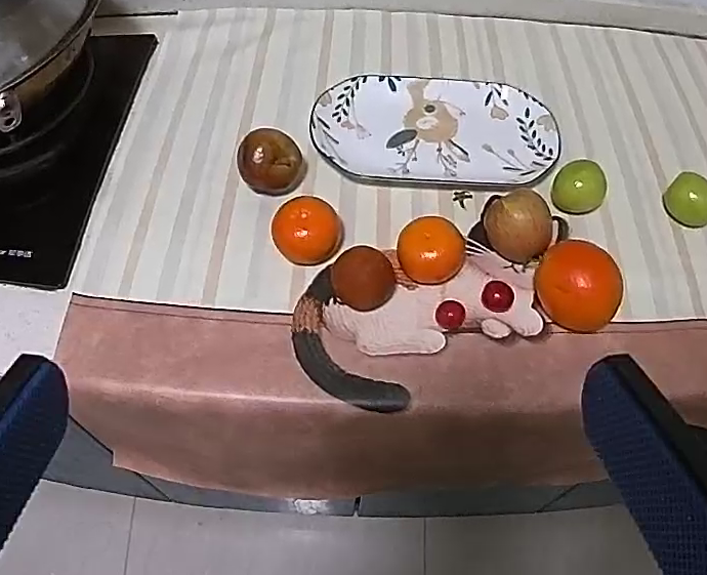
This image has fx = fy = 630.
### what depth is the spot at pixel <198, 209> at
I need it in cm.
Somewhere near 63.6cm.

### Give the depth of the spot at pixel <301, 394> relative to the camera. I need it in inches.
Its depth is about 21.2in.

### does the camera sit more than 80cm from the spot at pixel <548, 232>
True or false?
False.

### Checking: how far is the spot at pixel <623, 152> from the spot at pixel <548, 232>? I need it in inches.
roughly 7.9in

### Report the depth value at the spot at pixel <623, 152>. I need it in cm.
Estimated at 68.7cm.

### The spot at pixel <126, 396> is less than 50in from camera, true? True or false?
True.

